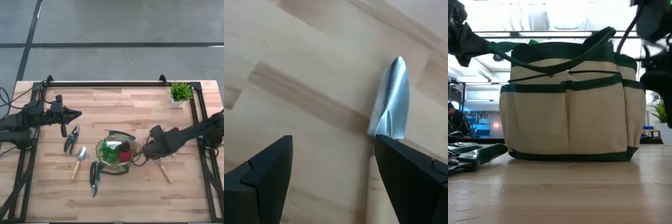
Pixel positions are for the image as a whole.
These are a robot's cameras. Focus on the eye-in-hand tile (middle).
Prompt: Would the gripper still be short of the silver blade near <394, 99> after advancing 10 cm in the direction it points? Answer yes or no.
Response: no

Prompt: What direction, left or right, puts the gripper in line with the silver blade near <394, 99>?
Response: right

